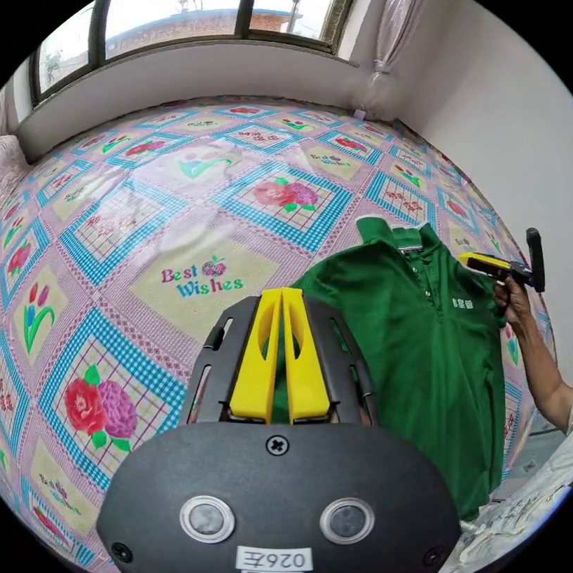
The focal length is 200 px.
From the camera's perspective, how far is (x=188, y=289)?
0.816ft

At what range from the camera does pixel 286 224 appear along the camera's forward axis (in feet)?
1.097

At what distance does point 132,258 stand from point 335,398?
13.20 inches

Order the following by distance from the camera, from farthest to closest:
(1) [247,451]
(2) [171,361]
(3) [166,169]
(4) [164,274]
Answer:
(3) [166,169] → (4) [164,274] → (2) [171,361] → (1) [247,451]

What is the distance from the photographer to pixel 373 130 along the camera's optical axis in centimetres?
83.1

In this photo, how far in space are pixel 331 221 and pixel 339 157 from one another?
323mm

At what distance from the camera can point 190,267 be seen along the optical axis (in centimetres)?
26.4

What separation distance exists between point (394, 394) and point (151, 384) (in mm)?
314

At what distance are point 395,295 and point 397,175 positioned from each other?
1.709 feet

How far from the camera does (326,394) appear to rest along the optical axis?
65 millimetres

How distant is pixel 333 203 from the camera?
38.8cm

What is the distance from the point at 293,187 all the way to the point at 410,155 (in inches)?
32.37

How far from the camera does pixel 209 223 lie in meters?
0.308

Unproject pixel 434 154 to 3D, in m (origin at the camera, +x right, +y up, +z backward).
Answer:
(0.964, 0.869, -0.888)

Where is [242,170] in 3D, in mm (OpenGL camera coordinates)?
(-100, 263, -395)

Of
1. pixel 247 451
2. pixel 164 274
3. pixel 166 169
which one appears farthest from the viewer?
pixel 166 169

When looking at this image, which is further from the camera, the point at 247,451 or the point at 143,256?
the point at 143,256

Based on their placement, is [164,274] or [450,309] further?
[450,309]

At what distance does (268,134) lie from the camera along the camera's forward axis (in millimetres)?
524

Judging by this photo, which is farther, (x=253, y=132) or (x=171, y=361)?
(x=253, y=132)

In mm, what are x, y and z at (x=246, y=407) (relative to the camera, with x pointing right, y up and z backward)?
(-14, -42, -60)

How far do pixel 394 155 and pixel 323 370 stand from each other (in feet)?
3.190

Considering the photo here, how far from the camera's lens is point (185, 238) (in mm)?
286
